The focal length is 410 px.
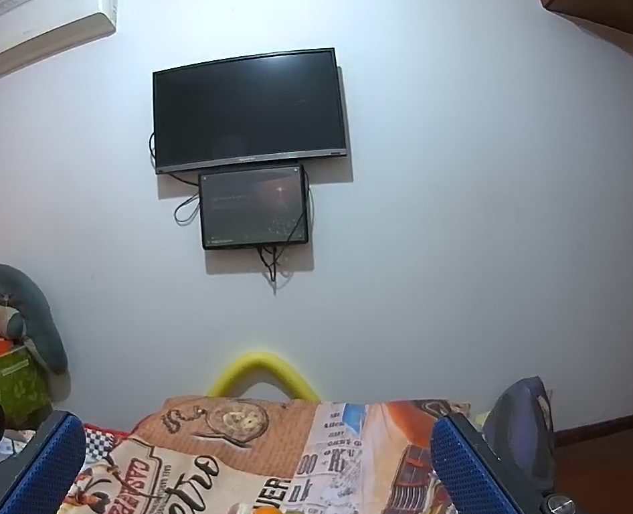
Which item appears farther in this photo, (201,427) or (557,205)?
(557,205)

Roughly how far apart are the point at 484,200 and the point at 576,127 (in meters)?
0.629

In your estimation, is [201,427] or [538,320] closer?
[201,427]

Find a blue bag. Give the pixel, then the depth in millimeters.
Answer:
(526, 429), 1320 millimeters

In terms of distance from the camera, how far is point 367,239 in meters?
1.557

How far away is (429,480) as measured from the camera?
58.9 cm

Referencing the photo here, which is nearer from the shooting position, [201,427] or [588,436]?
[201,427]

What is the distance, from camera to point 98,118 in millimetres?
1552

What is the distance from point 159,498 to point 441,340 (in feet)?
4.138

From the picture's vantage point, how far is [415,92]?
153.6cm

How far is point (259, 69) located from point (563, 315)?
1.589 meters

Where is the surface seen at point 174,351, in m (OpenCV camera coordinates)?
(-0.571, 0.381, 1.579)

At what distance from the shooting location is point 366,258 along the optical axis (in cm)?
155.9

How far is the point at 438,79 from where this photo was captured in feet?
5.028

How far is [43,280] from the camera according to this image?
1.567m

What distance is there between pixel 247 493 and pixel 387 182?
1.228 metres

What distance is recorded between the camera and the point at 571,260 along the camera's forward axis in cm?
154.9

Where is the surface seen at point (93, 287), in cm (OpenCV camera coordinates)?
(-94.0, 11.4, 157.0)
